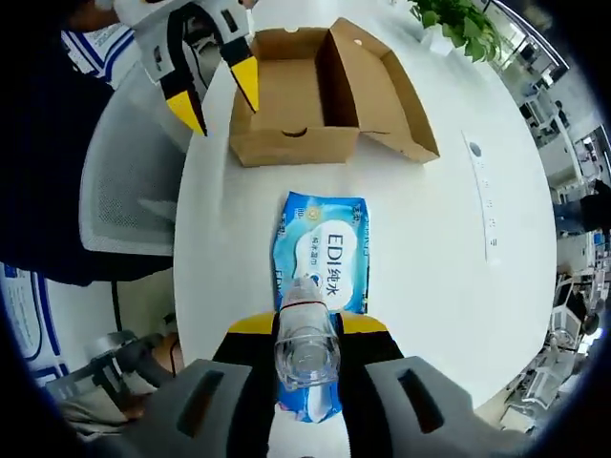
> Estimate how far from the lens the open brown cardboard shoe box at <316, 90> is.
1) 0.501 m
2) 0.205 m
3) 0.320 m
3) 0.320 m
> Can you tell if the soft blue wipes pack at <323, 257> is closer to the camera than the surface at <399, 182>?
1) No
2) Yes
2) Yes
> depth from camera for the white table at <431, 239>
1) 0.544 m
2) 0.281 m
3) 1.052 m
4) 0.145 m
2) 0.281 m
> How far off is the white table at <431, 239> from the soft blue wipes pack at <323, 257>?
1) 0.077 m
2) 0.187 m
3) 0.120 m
2) 0.187 m
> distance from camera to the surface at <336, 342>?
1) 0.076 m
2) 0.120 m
1) 0.076 m
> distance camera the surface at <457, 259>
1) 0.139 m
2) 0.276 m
2) 0.276 m
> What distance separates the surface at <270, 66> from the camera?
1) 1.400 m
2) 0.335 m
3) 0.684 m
2) 0.335 m
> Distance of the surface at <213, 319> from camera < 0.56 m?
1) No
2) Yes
2) Yes
